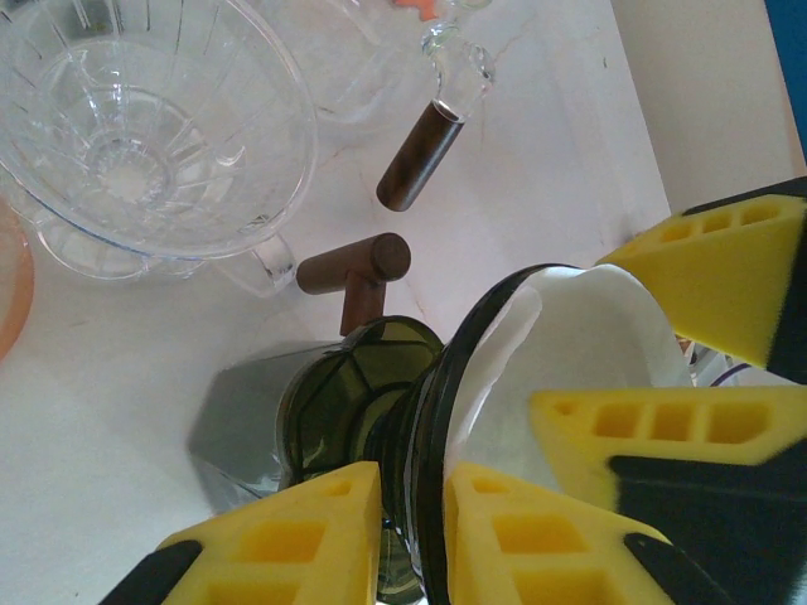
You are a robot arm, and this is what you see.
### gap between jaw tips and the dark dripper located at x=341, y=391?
7.4 centimetres

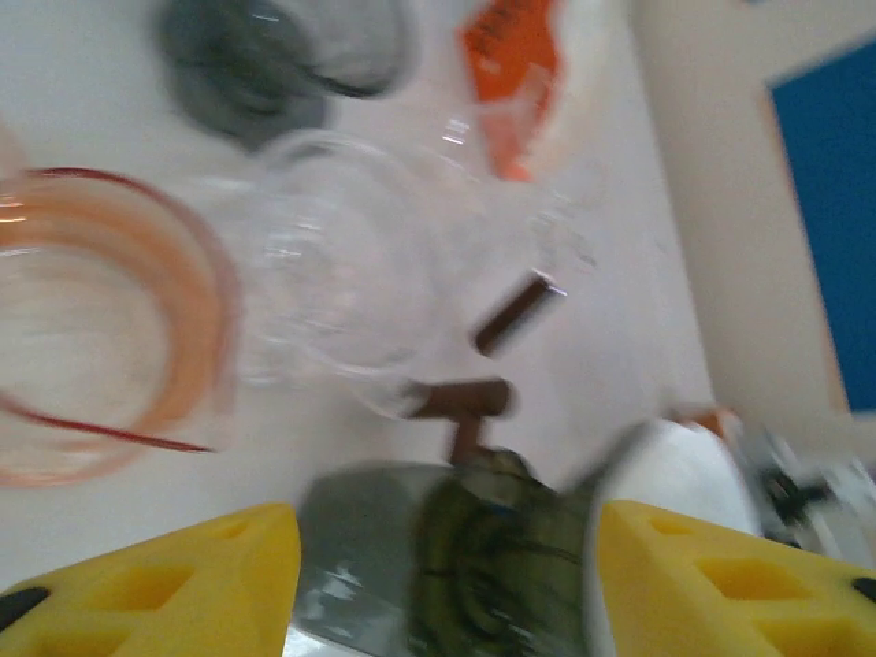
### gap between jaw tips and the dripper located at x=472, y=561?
12.0 centimetres

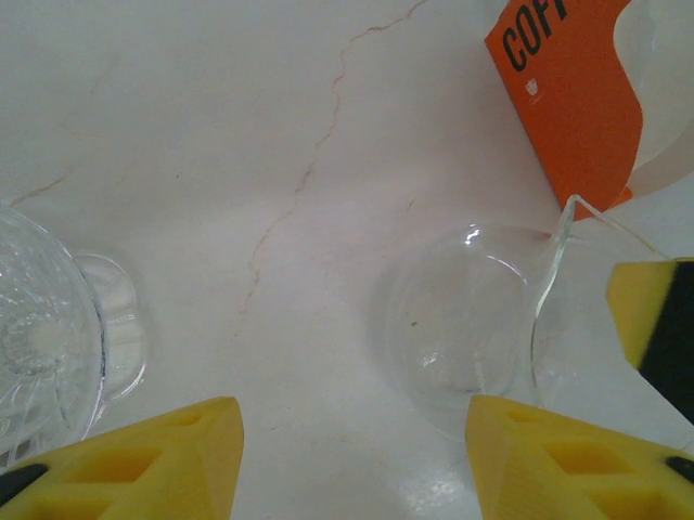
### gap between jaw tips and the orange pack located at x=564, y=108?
20.3 centimetres

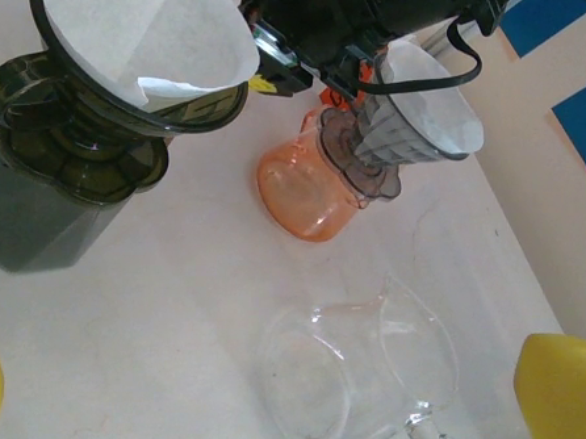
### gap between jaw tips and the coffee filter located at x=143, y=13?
19.8 centimetres

